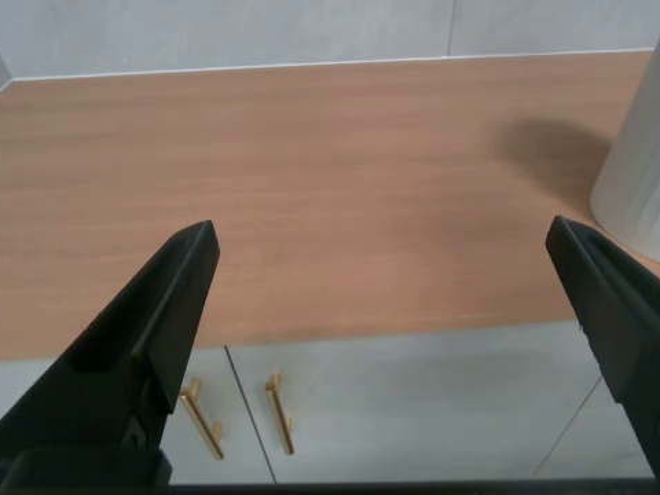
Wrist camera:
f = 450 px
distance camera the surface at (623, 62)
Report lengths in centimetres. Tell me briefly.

The surface at (623, 62) lies at roughly 79.0 cm from the camera.

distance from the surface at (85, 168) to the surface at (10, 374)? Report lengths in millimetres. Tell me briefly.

Between the surface at (85, 168) and the surface at (10, 374), the distance is 289 mm.

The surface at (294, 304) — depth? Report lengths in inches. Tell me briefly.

Looking through the camera, the surface at (294, 304) is about 15.3 in away.

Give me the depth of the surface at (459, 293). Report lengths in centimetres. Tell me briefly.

The estimated depth of the surface at (459, 293) from the camera is 38.8 cm.

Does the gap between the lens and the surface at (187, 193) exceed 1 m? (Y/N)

N

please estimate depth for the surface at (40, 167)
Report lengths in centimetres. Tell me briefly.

The estimated depth of the surface at (40, 167) from the camera is 58.6 cm.

